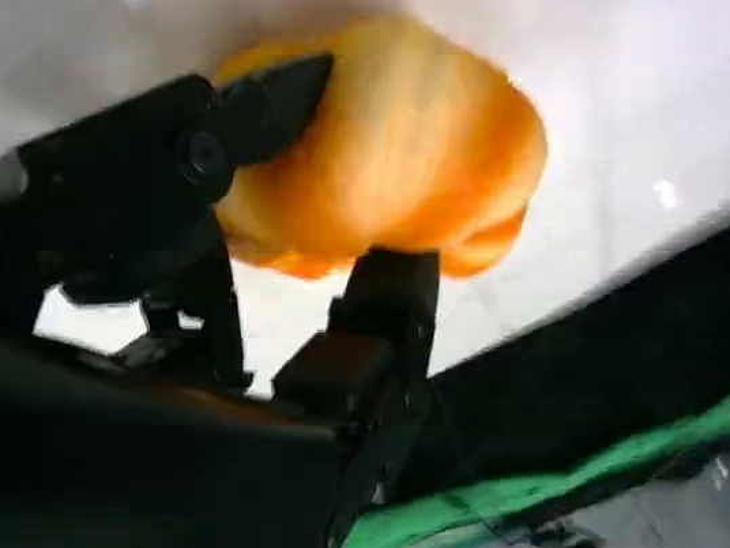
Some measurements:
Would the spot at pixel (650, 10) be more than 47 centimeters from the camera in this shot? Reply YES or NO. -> NO
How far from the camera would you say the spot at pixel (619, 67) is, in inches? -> Its depth is about 9.3 inches.
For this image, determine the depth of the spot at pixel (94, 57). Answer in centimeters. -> About 15.6 centimeters from the camera.
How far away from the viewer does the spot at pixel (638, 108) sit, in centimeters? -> Around 26.6 centimeters.
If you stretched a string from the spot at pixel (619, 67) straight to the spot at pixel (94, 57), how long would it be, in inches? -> roughly 8.1 inches
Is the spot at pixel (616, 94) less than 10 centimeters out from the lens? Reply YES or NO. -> NO
